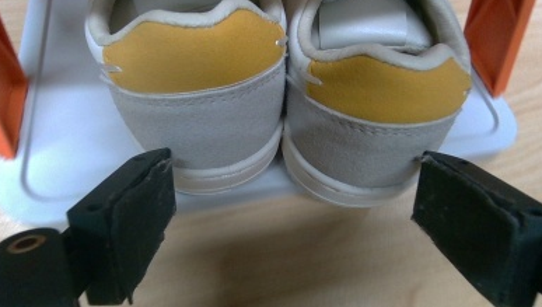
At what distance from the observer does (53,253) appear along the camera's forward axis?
55 mm

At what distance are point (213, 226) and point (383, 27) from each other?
0.321 ft

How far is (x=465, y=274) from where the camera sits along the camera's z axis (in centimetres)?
7.7

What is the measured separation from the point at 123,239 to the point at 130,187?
0.01 meters

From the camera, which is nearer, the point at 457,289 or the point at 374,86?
the point at 374,86

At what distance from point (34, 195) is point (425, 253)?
165 millimetres

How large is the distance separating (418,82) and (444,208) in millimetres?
35

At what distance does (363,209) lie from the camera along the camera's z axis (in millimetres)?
141

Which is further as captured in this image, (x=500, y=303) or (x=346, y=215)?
(x=346, y=215)

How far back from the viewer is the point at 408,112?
8.8 centimetres

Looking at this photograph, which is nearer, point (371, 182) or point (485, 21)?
point (371, 182)

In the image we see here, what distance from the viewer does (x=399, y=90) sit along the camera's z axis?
0.08 meters

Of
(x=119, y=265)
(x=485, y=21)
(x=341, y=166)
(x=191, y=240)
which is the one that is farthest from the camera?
(x=485, y=21)

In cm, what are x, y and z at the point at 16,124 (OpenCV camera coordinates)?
(-10.6, -1.2, 12.3)

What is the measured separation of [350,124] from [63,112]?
0.13 m

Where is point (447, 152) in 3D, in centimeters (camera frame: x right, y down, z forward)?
(8.6, -0.1, 14.9)

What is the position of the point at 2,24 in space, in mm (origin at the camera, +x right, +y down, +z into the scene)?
(-111, -53, 122)

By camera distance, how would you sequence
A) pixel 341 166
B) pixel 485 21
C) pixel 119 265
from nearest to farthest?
pixel 119 265 → pixel 341 166 → pixel 485 21

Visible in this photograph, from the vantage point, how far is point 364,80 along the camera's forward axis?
7.7cm

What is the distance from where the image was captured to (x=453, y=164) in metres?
0.08

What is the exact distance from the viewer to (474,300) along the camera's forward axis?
0.13m

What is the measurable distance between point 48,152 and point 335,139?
120mm

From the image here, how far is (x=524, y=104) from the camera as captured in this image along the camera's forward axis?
7.19 inches
